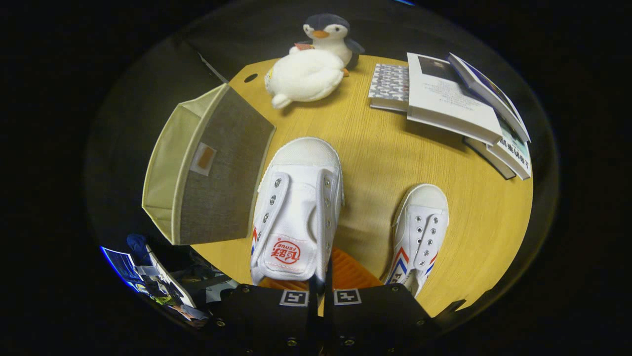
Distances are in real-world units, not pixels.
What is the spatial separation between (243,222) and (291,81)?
1.023 feet

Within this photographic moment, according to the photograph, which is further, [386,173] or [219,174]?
[386,173]

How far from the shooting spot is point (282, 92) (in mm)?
263

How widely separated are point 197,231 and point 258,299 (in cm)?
16.7

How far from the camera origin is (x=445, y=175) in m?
0.23

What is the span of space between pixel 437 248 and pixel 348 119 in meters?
0.29

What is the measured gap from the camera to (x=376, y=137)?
0.27 meters

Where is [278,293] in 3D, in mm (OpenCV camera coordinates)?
(-22, 65, 64)

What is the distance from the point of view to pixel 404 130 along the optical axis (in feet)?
0.84

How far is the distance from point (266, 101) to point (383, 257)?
0.48 meters

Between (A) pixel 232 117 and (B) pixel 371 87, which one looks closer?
(A) pixel 232 117

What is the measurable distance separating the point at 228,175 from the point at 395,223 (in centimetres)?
26.1

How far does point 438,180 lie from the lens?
0.23 m

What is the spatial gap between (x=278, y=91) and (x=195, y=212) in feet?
0.93

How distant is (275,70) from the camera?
240mm

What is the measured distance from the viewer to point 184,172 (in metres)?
0.14

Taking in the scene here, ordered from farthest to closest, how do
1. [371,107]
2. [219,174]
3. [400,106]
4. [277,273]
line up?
[371,107] > [400,106] > [219,174] > [277,273]

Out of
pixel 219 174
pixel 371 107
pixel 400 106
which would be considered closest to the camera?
pixel 219 174

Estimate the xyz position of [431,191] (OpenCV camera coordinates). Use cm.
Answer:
(15.5, 1.1, 18.8)

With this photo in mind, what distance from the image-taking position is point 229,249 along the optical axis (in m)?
0.30

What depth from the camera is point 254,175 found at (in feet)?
0.95

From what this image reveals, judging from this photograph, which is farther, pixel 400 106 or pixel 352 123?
pixel 352 123

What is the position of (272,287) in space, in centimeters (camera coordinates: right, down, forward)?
(-2.9, 7.2, 7.7)
